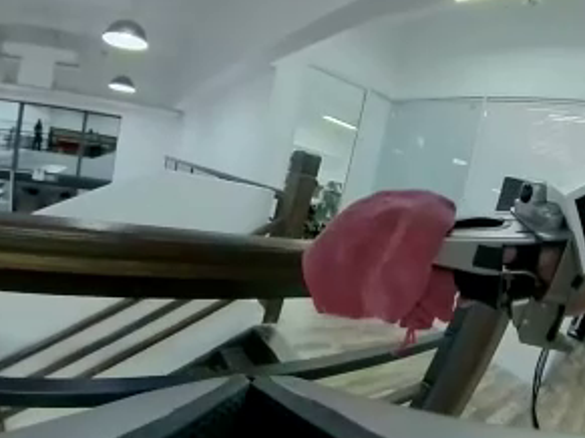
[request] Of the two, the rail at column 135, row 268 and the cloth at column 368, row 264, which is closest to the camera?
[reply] I'd say the cloth.
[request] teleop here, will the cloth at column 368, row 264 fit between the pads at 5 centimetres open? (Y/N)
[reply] N.
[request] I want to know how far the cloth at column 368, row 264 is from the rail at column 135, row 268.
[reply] About 0.245 metres.
